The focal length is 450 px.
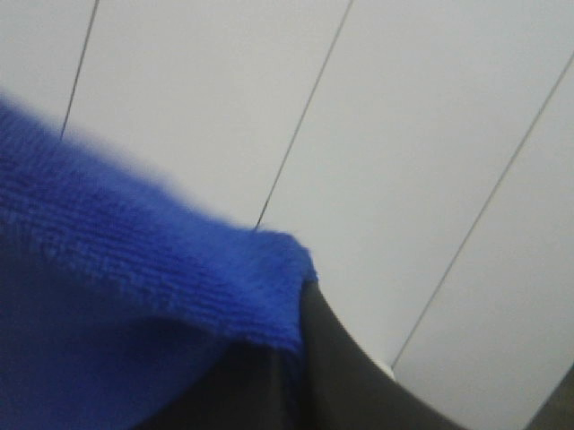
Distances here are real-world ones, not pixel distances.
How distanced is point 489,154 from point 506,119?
0.200 feet

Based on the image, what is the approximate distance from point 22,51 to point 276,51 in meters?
0.431

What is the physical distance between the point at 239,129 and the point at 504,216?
48.3 centimetres

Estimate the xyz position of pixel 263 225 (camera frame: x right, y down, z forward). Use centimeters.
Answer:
(-4.4, 4.8, 82.6)

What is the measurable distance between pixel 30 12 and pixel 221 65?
324mm

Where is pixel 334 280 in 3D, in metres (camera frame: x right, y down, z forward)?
(0.090, 0.156, 0.858)

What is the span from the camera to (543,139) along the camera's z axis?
740mm

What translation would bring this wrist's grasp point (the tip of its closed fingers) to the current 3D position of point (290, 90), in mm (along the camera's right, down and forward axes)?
(5, -209, 613)

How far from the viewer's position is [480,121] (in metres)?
0.736

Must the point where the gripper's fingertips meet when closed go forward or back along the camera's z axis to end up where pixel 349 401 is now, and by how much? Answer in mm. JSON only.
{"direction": "back", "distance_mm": 54}

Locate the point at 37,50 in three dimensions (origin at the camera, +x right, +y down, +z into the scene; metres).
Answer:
(-0.419, -0.250, 0.760)

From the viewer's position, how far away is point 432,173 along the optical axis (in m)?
0.768

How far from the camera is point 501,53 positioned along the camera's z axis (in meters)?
0.700

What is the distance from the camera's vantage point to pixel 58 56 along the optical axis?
2.495ft

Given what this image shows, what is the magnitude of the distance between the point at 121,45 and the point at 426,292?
2.279 feet

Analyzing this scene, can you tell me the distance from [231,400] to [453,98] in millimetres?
740

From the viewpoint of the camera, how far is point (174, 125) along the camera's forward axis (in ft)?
2.532

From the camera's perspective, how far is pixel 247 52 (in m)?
0.722

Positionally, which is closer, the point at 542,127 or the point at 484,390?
the point at 542,127

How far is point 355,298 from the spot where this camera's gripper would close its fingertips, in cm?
78.0

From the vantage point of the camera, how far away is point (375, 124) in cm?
74.3

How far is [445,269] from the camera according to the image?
83.0cm

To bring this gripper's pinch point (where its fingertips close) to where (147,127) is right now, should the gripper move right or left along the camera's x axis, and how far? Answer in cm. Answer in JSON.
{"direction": "left", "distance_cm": 24.2}

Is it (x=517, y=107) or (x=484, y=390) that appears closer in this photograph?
(x=517, y=107)
